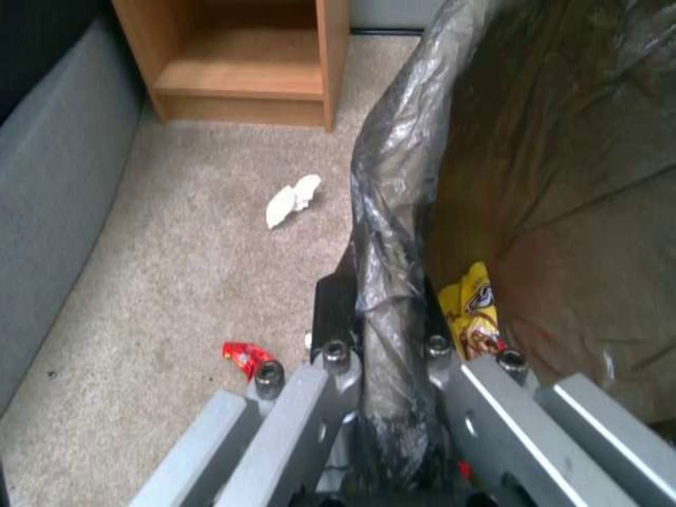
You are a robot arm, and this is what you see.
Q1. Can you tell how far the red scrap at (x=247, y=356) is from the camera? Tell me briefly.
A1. Around 51.2 cm.

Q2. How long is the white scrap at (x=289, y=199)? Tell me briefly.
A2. About 11.1 cm.

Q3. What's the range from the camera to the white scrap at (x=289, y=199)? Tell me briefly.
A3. Somewhere near 64.4 cm.

